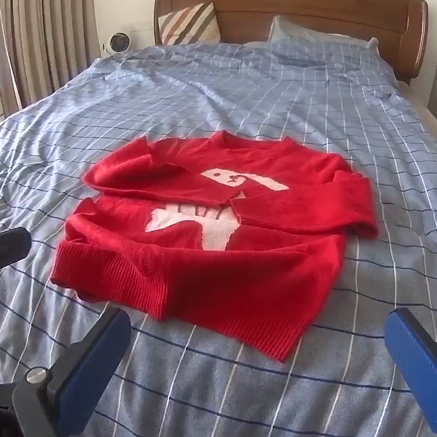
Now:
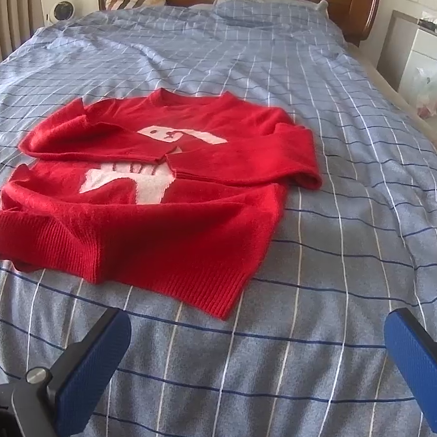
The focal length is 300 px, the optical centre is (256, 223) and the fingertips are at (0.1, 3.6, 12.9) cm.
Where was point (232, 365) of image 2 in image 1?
[285, 404]
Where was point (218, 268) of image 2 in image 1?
[280, 313]
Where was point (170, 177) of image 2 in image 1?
[235, 222]
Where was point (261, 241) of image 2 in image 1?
[321, 289]
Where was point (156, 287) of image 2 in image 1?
[219, 328]
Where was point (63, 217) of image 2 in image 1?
[132, 256]
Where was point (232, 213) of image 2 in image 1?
[295, 262]
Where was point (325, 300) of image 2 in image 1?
[377, 347]
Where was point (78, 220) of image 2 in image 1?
[147, 260]
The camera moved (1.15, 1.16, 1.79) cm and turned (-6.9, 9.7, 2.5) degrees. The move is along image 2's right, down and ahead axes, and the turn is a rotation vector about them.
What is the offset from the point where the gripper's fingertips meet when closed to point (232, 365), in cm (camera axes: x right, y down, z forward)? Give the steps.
In image 1: (285, 404)
Lens distortion: too large to triangulate
Depth by eye ≈ 23.1 cm
Right of the camera ≈ -2.1 cm
Down from the camera ≈ 11.9 cm
From the fingertips = (right, down, depth) − fingertips = (-2.1, 11.9, 23.1) − (0.1, 3.6, 12.9) = (-2.2, 8.3, 10.2) cm
Is that point where the fingertips would close? no
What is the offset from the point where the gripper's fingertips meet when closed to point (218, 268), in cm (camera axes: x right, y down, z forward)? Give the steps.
In image 1: (280, 313)
Lens distortion: too large to triangulate
Depth by eye ≈ 26.0 cm
Right of the camera = (x − centre x) × depth / focal length = (218 − 256) × 26.0 / 300 = -3.3 cm
Down from the camera = (y − centre y) × depth / focal length = (268 − 223) × 26.0 / 300 = 3.9 cm
From the fingertips = (right, down, depth) − fingertips = (-3.3, 3.9, 26.0) − (0.1, 3.6, 12.9) = (-3.4, 0.3, 13.1) cm
Is that point where the fingertips would close? no
